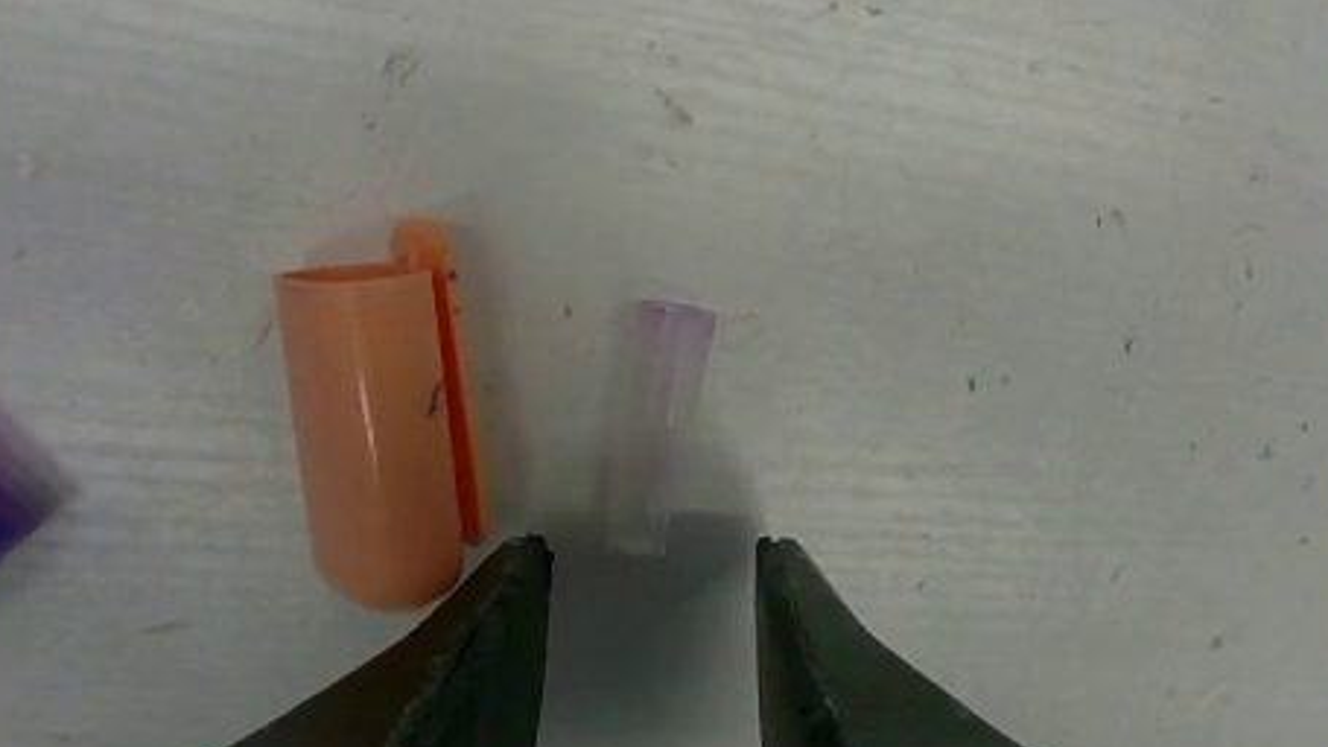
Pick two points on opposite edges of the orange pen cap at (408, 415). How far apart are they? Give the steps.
Actual size ≈ 2.0 cm
Opposite edges: (293, 431), (472, 407)
Size in pixels = √((472 − 293)² + (431 − 407)²) = 181 px
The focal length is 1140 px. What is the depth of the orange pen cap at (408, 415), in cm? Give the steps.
Distance = focal length × actual size / size in pixels = 1140 × 2.0 / 181 = 12.6 cm
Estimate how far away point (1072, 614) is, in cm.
16.9
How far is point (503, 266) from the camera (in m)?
0.145
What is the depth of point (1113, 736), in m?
0.174
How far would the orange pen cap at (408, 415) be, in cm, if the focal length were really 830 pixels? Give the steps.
Distance = focal length × actual size / size in pixels = 830 × 2.0 / 181 = 9.2 cm
